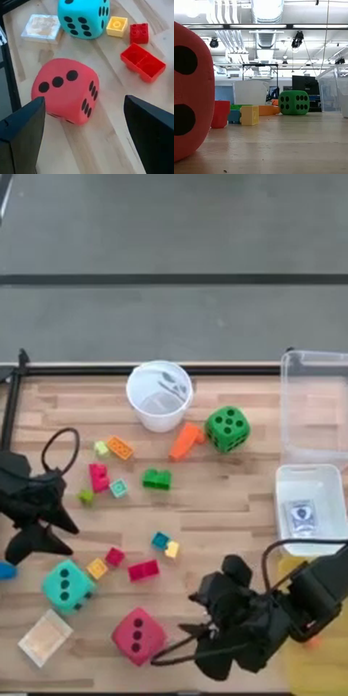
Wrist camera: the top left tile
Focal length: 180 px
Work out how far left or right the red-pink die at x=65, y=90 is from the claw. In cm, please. Roughly 1.9 centimetres to the left.
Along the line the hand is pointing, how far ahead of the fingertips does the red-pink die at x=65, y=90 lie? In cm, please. 12.0 centimetres.
